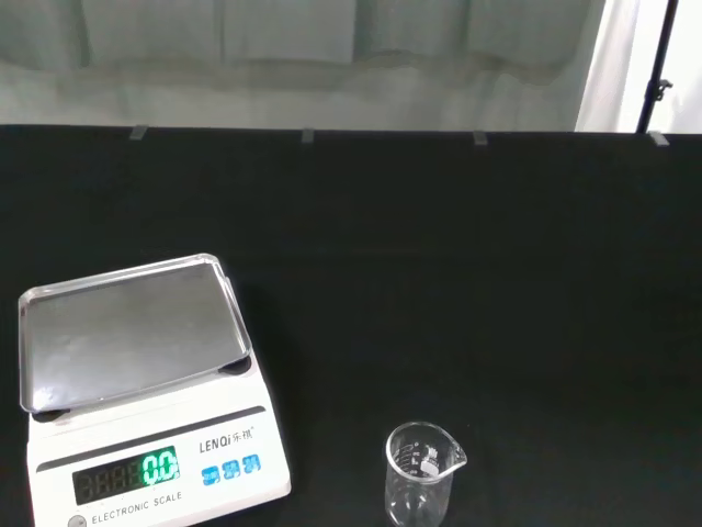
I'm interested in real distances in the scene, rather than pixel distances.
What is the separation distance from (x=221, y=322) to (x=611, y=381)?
0.378 metres

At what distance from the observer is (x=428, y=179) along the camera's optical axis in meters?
0.935

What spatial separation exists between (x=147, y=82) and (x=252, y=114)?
206 mm

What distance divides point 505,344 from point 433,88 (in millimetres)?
761

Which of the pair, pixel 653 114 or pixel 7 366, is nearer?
pixel 7 366

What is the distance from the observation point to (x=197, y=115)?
134.4cm

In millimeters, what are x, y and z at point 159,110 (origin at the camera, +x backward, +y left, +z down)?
(-1335, 385, -306)

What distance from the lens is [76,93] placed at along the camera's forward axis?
1.310 meters

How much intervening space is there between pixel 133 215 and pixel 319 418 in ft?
1.315

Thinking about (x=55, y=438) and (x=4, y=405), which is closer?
(x=55, y=438)

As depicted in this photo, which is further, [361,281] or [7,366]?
[361,281]

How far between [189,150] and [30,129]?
0.250 meters

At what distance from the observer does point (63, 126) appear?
3.347 feet

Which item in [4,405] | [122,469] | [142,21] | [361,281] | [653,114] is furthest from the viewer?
[653,114]

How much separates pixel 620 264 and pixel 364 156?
1.257ft

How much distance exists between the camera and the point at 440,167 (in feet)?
3.147

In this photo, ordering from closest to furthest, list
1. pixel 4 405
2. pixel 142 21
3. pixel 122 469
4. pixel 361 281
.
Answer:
pixel 122 469 < pixel 4 405 < pixel 361 281 < pixel 142 21

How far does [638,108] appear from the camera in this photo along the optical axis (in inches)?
53.95

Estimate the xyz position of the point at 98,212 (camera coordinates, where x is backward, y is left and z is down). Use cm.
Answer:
(-85.3, 32.4, -6.6)

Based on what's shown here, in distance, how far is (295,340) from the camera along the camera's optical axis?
68.5cm

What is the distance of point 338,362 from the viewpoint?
2.177 feet

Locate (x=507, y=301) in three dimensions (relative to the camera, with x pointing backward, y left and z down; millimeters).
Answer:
(-741, -169, 41)

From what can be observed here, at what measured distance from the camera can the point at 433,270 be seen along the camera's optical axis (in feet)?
2.558
